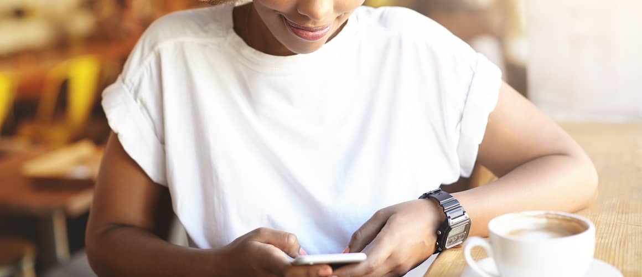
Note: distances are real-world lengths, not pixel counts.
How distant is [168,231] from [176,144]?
18cm

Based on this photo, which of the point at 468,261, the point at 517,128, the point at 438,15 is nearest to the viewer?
the point at 468,261

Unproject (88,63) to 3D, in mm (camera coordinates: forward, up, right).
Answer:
(3773, 401, -1240)

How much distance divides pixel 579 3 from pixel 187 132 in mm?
1276

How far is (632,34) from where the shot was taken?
193cm

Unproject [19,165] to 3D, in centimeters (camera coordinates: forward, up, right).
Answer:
(330, -13, -141)

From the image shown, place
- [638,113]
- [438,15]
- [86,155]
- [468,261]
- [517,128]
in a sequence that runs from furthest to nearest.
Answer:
[86,155], [438,15], [638,113], [517,128], [468,261]

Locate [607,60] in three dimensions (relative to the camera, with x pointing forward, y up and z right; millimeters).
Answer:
(2006, 222, 813)

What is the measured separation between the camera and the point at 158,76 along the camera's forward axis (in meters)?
1.28

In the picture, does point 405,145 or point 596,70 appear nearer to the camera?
point 405,145

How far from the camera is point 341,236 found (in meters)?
1.22

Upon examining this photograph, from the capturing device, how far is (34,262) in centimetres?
341

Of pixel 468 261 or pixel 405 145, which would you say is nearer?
pixel 468 261

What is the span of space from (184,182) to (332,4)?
44cm

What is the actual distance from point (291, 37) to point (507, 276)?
0.50 meters

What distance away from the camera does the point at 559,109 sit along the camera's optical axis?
2.08m

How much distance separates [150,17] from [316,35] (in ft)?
9.79

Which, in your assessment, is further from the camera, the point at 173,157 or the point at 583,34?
the point at 583,34

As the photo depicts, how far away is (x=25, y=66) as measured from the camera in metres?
3.59

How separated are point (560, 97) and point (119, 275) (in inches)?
56.9

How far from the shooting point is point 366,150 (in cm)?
123

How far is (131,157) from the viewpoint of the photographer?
1228mm

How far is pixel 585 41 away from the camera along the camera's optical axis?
204 cm
